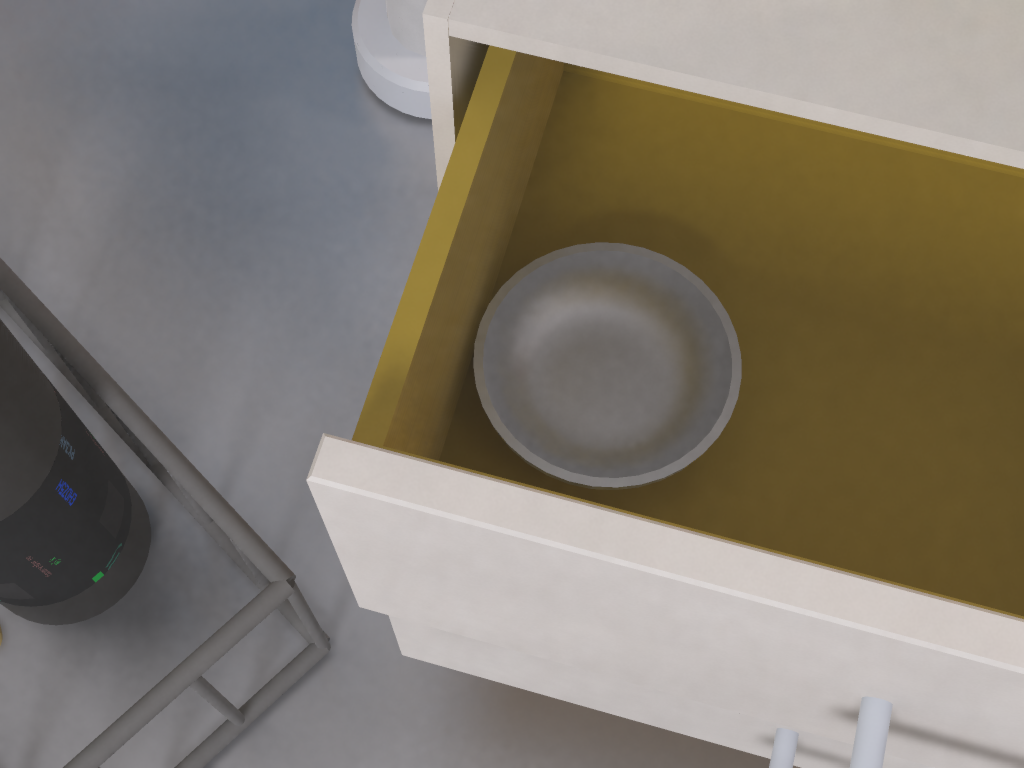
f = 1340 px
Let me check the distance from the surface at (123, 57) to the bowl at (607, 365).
510 millimeters

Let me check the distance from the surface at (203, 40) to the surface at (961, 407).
564 millimeters

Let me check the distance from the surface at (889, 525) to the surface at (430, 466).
185 millimeters

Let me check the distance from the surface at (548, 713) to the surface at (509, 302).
305 millimeters

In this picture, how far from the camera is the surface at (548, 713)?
673 millimeters

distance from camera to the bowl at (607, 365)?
444 millimeters

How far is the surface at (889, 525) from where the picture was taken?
427 millimeters

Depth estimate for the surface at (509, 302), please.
436 millimeters

